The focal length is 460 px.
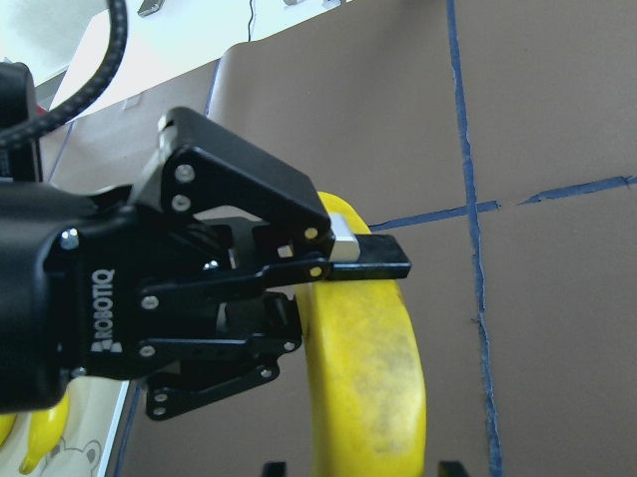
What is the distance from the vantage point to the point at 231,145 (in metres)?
0.152

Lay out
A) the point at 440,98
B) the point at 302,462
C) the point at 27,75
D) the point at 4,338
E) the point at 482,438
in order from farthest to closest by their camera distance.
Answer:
1. the point at 440,98
2. the point at 302,462
3. the point at 482,438
4. the point at 27,75
5. the point at 4,338

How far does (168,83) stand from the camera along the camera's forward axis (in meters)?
0.854

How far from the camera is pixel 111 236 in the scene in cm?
14.6

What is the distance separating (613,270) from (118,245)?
0.362 metres

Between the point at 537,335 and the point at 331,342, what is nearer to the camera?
the point at 331,342

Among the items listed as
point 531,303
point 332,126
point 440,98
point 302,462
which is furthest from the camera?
point 332,126

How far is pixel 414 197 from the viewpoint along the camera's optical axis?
0.478 meters

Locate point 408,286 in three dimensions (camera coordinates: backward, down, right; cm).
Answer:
(-43.6, 4.6, 8.5)

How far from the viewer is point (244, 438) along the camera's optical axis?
44.7cm

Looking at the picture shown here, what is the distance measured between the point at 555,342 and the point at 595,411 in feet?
0.176

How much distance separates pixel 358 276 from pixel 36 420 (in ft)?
1.823

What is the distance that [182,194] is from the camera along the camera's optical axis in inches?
5.64

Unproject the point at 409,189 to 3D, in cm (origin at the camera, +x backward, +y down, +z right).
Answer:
(-48.5, -5.2, 9.6)

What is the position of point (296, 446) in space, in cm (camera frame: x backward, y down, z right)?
(-41.8, 18.8, -2.0)

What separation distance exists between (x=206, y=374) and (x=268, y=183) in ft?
0.273

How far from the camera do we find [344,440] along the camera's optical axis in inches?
5.63

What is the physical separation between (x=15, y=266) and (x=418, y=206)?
0.388m

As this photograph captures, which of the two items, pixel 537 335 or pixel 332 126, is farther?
pixel 332 126

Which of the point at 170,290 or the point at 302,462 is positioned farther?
the point at 302,462

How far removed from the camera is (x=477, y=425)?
13.99 inches

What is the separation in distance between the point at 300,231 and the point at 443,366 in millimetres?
275

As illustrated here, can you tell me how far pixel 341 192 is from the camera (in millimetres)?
530
